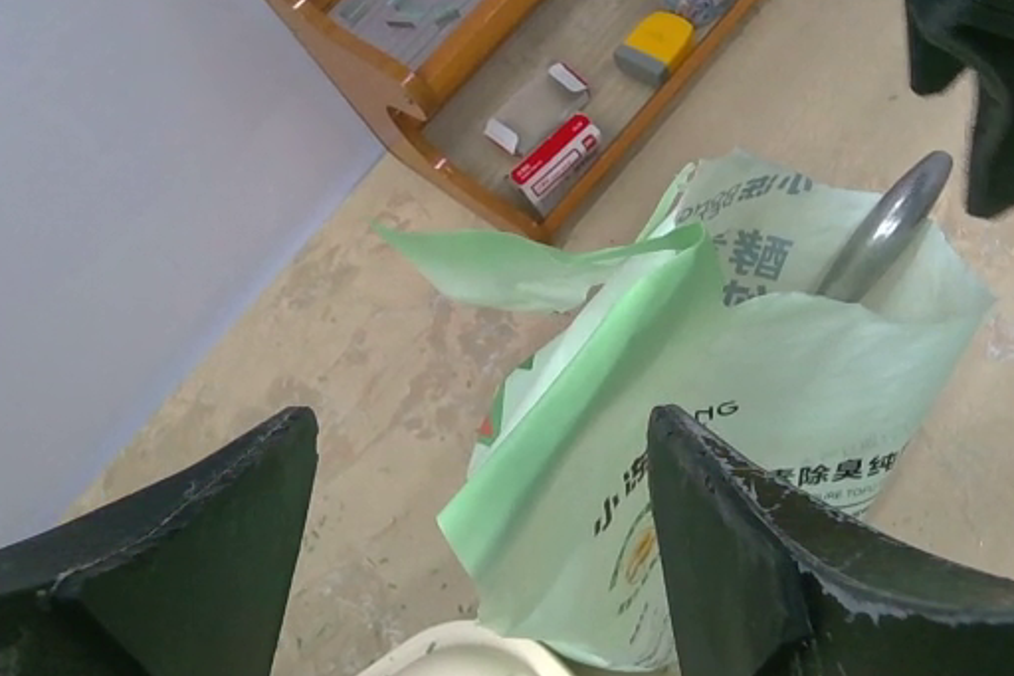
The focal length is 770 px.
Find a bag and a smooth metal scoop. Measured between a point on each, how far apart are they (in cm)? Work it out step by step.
Bag: at (818, 385), depth ≈ 25.8 cm
Smooth metal scoop: at (880, 238), depth ≈ 30.9 cm
Difference in the image plane ≈ 6.9 cm
Depth difference = 30.9 - 25.8 = 5.1 cm
Total distance = sqrt(difference in the image plane^2 + depth difference^2) = sqrt(6.9^2 + 5.1^2) = 8.6 cm
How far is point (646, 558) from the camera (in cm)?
28.5
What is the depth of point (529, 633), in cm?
24.9
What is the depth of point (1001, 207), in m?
0.249
